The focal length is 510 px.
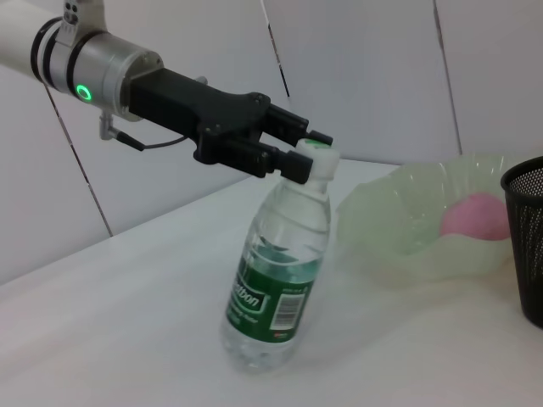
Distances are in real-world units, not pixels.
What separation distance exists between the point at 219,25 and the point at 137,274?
1.541 ft

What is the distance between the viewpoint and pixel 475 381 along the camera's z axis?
1.119 ft

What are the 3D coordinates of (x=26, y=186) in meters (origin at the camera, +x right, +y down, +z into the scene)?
(-0.396, -0.028, 0.820)

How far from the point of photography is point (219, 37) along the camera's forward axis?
2.989 ft

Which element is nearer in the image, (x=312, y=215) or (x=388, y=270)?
(x=312, y=215)

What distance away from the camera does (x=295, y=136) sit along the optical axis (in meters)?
0.38

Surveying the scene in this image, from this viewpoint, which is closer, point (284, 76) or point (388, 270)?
point (388, 270)

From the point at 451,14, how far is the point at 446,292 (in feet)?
1.09

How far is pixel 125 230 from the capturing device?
0.91 meters

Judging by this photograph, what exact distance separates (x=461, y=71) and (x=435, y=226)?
0.647 feet

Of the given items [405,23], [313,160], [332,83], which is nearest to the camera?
[313,160]

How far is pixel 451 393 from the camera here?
338mm

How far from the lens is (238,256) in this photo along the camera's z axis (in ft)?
2.13

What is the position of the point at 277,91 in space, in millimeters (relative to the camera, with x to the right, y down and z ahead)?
(0, -216, 983)

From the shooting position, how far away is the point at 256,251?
1.207ft

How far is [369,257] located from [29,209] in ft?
1.91

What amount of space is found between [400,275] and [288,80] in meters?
0.57

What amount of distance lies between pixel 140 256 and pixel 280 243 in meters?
0.45

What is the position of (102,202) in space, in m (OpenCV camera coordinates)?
(-0.298, -0.004, 0.880)

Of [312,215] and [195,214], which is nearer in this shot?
[312,215]

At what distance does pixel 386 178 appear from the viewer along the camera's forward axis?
22.86 inches

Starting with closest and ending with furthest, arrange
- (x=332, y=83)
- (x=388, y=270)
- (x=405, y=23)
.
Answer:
(x=388, y=270)
(x=405, y=23)
(x=332, y=83)

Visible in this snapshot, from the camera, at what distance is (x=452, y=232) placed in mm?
469
